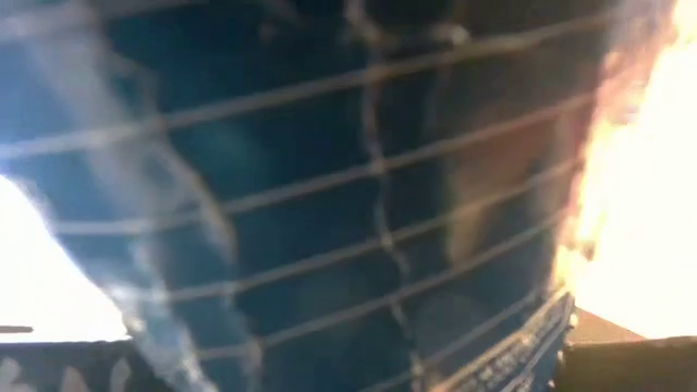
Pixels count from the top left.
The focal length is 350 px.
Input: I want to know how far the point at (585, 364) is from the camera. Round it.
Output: 5 cm
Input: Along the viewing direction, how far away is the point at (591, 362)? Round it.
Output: 5 cm
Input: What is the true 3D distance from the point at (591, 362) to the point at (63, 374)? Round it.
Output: 6 cm
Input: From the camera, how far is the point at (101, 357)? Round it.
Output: 4 cm
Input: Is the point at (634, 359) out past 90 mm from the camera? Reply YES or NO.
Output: NO
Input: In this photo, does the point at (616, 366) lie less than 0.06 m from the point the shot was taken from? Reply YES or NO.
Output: YES
